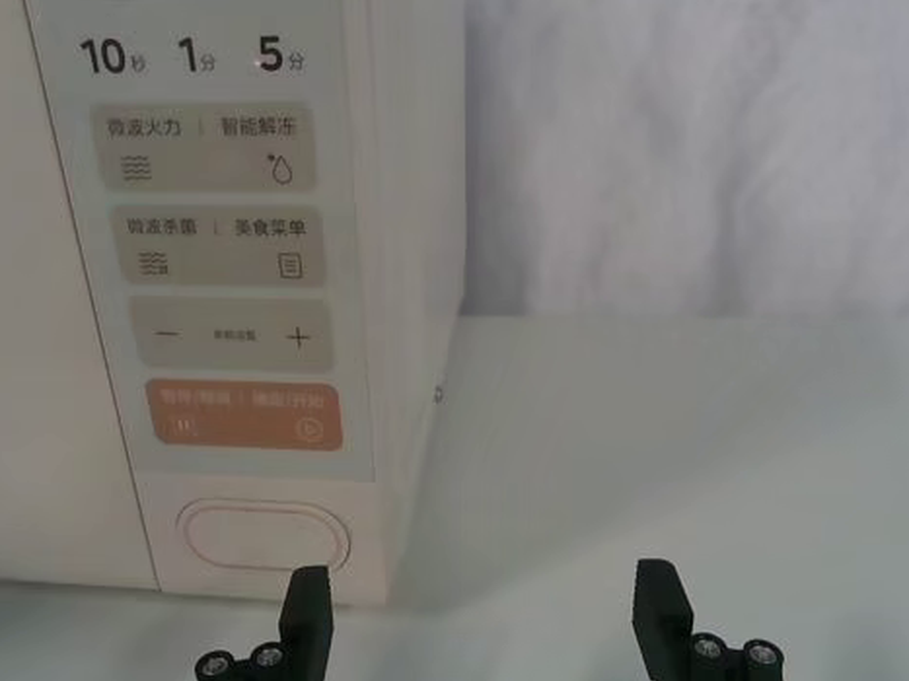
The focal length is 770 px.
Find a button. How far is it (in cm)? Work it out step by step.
Pixel: (246, 335)
Edge pixels: (136, 334), (329, 337)
Apparent size = √((329 - 136)² + (337 - 334)²) = 193 px
Actual size ≈ 5.6 cm
Depth = focal length · actual size / apparent size = 770 · 5.6 / 193 = 22.3 cm
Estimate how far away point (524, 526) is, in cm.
31.2
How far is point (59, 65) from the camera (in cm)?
18.7
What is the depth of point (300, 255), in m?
0.202
